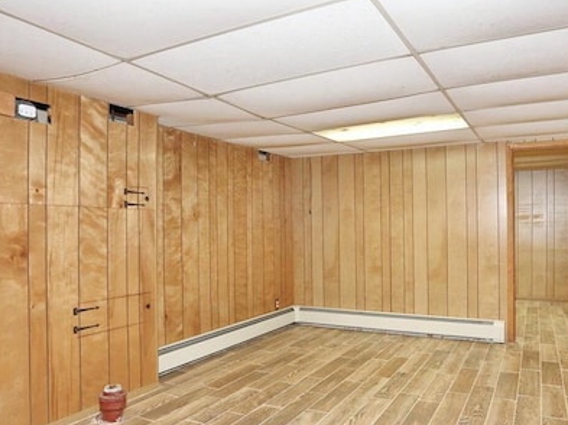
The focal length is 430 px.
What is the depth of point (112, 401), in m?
2.96
